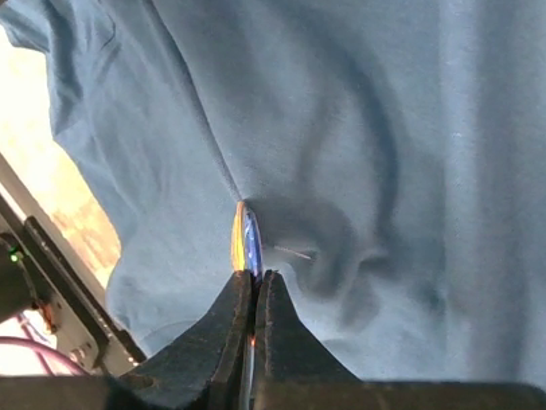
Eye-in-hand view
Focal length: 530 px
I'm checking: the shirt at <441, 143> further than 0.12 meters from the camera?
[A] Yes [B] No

[A] Yes

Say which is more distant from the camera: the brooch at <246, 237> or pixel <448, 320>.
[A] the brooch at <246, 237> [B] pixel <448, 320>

[B] pixel <448, 320>

